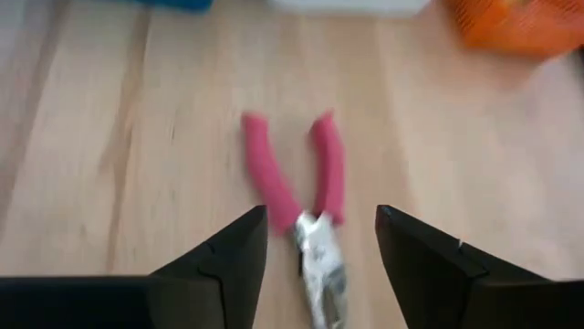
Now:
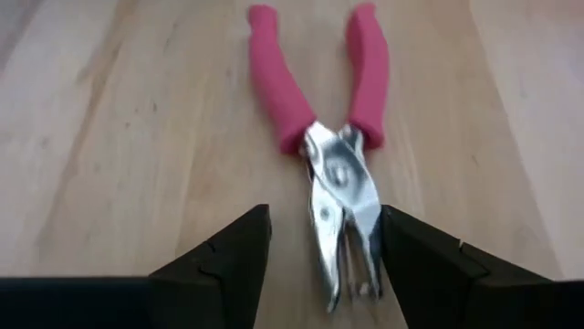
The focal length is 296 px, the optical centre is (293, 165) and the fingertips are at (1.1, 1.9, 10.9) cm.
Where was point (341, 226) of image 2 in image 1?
[322, 284]
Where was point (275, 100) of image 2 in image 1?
[269, 195]
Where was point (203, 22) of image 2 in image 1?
[200, 115]
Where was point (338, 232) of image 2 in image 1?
[321, 288]
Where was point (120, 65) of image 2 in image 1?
[136, 152]
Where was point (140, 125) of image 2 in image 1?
[164, 210]
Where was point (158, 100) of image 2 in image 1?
[175, 187]
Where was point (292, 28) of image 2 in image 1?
[272, 123]
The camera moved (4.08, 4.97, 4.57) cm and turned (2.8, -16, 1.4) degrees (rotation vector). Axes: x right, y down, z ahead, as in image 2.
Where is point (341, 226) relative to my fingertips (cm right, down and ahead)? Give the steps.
Match in image 1: (322, 284)
Lens distortion: small
Without the rotation = (322, 284) rotated by (-2.8, 16, -1.4) degrees = (415, 309)
Shift in y = 309 - 226 = 83 px
Pixels from centre = 309 - 165 = 144 px
Depth = (focal length × move down - pixels from centre × move ahead) / shift = (296 × 4.97 - 144 × 4.57) / 83 = (1471.12 - 658.08) / 83 = 813.04 / 83 = 9.8 cm
Right of the camera = (x - centre x) × depth / focal length = (341 - 293) × 9.8 / 296 = 1.6 cm
Down from the camera = (y - centre y) × depth / focal length = (226 - 165) × 9.8 / 296 = 2.0 cm
Offset = (right, down, depth) - fingertips = (1.6, 2.0, 9.8) - (1.1, 1.9, 10.9) = (0.5, 0.1, -1.1) cm
Between the fingers? yes
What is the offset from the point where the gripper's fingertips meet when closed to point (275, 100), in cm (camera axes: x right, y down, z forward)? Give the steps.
Match in image 1: (269, 195)
Lens distortion: small
Without the rotation = (269, 195) rotated by (-2.8, 16, -1.4) degrees = (354, 210)
Shift in y = 210 - 100 = 110 px
Pixels from centre = 210 - 165 = 45 px
Depth = (focal length × move down - pixels from centre × move ahead) / shift = (296 × 4.97 - 45 × 4.57) / 110 = (1471.12 - 205.65) / 110 = 1265.47 / 110 = 11.5 cm
Right of the camera = (x - centre x) × depth / focal length = (275 - 293) × 11.5 / 296 = -0.7 cm
Down from the camera = (y - centre y) × depth / focal length = (100 - 165) × 11.5 / 296 = -2.5 cm
Offset = (right, down, depth) - fingertips = (-0.7, -2.5, 11.5) - (1.1, 1.9, 10.9) = (-1.8, -4.4, 0.6) cm
Between the fingers? no
